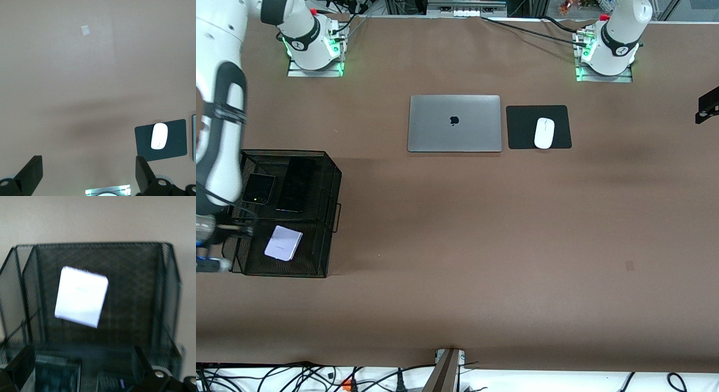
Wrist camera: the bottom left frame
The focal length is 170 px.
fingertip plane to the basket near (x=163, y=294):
115 millimeters
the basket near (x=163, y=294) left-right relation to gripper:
right
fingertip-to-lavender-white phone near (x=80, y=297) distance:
106 millimeters
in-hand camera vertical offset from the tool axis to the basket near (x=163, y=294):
40 millimeters up
